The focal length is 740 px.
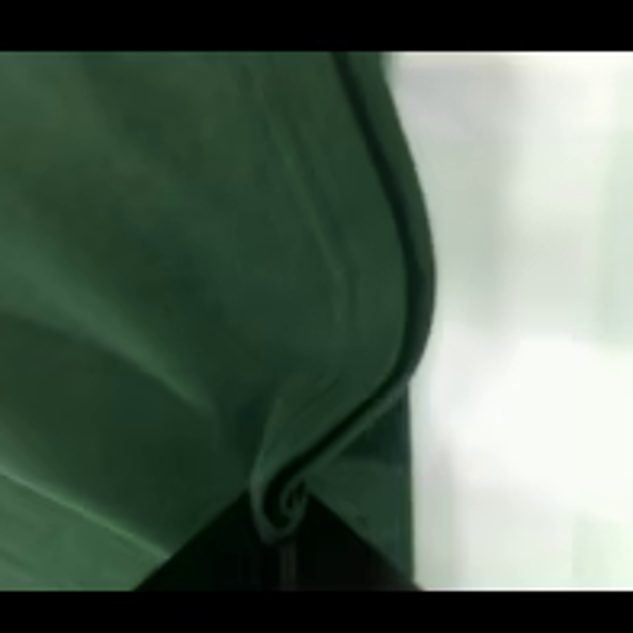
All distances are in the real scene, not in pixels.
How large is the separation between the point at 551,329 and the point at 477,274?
0.019 metres

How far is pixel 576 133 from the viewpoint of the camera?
0.456 feet

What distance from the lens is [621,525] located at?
0.169 m

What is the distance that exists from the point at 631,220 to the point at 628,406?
1.59 inches

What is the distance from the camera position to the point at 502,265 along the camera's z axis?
0.511 ft

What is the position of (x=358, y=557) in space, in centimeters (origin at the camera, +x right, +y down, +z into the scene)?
(0.8, 4.7, 14.3)

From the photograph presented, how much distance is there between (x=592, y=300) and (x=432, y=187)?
0.128ft

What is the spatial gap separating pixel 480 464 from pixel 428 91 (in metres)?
0.088

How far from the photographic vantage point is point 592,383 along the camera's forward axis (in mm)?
158

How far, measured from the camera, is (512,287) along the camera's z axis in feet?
0.515

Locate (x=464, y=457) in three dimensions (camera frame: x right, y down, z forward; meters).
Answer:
(0.036, 0.035, 0.182)

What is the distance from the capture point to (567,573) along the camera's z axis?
7.15 inches

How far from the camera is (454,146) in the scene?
0.491 feet

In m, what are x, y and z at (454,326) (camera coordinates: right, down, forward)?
(0.031, 0.002, 0.166)

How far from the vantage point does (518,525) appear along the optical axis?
0.600ft

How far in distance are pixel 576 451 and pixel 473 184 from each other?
6.4cm

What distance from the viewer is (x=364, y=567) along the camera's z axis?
0.456 ft

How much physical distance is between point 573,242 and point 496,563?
0.090 metres
